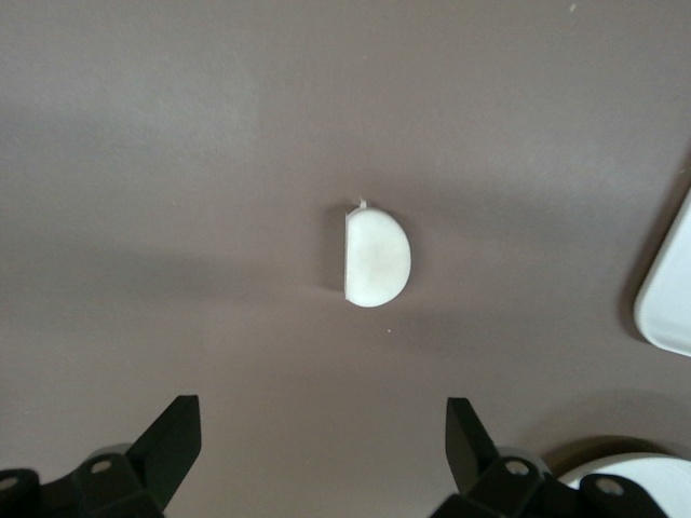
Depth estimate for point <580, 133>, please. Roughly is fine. 28 centimeters.
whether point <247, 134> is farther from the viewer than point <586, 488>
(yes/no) Yes.
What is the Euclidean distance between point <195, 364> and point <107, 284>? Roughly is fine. 9 centimeters.
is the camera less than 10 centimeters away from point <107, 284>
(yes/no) No.
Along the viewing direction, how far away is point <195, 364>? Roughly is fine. 31 centimeters.
